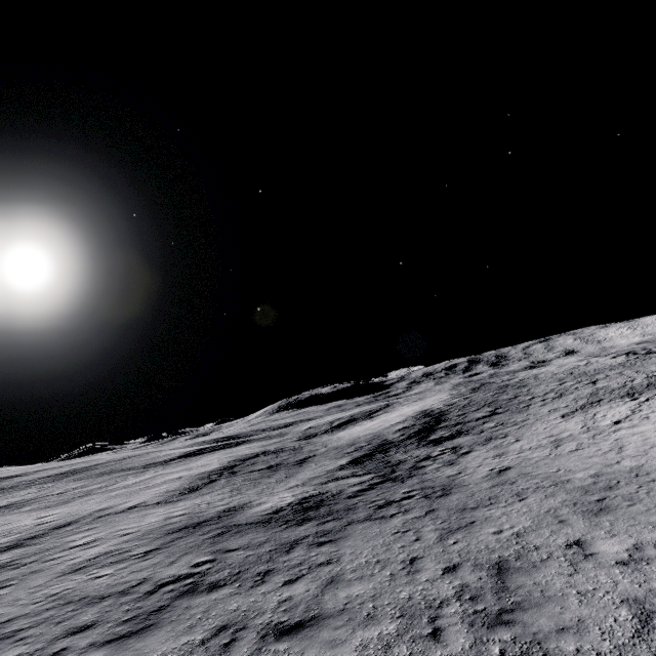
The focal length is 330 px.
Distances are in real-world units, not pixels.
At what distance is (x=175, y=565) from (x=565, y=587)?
11053 mm

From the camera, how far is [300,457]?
2833 cm

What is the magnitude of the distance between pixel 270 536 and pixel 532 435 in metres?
16.9

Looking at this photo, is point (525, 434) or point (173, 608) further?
point (525, 434)

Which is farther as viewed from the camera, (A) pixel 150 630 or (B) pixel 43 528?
(B) pixel 43 528

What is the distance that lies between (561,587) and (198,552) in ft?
35.8

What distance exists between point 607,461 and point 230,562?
15.1 metres

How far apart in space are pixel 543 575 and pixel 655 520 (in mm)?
4040

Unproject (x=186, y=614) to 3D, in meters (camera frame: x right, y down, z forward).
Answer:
(-3.45, 6.97, 7.98)

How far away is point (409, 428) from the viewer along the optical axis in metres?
30.0

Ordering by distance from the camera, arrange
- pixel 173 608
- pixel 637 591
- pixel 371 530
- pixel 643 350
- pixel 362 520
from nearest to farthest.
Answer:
pixel 637 591
pixel 173 608
pixel 371 530
pixel 362 520
pixel 643 350

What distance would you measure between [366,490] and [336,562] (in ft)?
24.0

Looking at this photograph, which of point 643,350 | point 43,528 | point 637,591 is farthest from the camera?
point 643,350

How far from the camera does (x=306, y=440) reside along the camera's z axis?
41875 millimetres

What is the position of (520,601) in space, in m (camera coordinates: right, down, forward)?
(3.86, 5.49, 6.59)

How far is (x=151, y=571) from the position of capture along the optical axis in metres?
10.7

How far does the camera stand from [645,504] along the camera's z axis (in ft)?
31.1

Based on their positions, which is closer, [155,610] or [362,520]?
[155,610]

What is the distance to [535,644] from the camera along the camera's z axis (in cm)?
550

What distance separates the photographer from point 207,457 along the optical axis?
130 feet

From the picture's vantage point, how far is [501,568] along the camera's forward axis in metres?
7.81

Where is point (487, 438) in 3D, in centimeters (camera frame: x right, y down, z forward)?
(1065, 736, 2192)

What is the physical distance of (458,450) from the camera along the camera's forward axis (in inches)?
813
